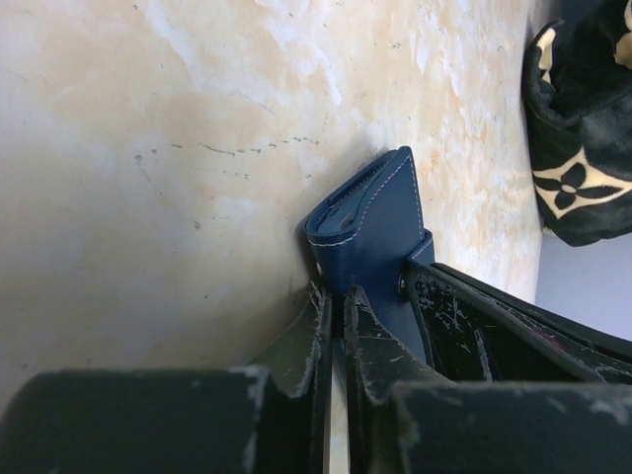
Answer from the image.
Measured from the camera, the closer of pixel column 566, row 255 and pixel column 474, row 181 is pixel column 474, row 181.
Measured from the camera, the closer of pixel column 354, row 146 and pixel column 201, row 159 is pixel column 201, row 159.
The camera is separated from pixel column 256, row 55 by 118 millimetres.
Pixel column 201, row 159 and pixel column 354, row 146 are 75 millimetres apart.
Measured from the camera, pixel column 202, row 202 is 107 millimetres away.
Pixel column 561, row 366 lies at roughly 115 millimetres from the camera.
